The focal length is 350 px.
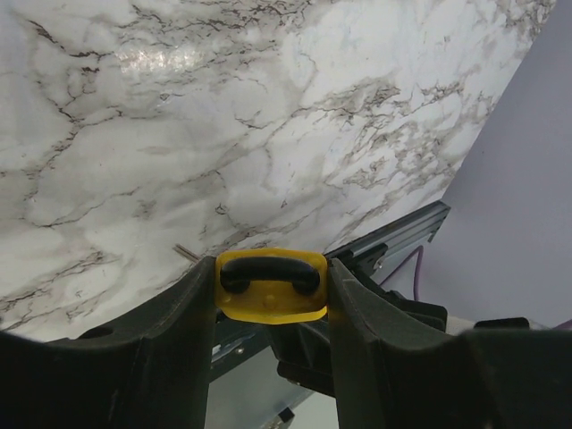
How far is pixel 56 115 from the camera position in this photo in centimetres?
15.5

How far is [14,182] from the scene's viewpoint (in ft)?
0.53

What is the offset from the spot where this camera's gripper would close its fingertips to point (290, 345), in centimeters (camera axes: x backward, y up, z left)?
(-7.5, -6.3, -0.7)

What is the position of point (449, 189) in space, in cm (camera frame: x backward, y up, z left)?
(-67.1, 5.6, -30.9)

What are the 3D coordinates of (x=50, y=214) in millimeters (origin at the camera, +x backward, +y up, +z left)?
(-181, 2, 124)

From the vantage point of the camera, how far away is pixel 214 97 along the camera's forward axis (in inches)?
8.00

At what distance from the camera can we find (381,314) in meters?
0.09

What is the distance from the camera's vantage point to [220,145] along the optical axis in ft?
0.75

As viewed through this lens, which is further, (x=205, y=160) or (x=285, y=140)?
(x=285, y=140)

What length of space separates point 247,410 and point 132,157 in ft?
1.91

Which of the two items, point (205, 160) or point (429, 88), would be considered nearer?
point (205, 160)

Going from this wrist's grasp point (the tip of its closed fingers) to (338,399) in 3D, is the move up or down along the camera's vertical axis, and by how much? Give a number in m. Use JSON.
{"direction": "down", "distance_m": 0.035}

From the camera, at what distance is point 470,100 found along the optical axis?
45.6cm

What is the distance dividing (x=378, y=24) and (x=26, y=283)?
11.28 inches

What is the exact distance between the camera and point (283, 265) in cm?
12.1

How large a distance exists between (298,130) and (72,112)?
155mm

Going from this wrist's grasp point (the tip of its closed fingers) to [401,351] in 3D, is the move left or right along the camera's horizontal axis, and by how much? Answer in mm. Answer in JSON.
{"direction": "right", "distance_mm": 22}

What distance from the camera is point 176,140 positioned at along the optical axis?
0.669 feet

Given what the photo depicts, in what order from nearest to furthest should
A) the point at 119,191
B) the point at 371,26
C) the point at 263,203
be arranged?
the point at 119,191 → the point at 371,26 → the point at 263,203

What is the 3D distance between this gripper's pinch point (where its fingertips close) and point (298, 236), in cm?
22.3

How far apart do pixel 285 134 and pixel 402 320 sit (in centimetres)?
20.3

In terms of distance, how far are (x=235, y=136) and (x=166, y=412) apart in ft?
0.60

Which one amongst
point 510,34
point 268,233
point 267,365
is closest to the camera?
point 268,233

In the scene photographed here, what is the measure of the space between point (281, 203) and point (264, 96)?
10.9 cm

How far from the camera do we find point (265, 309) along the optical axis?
13.1cm

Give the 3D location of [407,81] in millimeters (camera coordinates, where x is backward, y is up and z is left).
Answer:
(-329, 130, -113)

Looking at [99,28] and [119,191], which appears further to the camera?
[119,191]
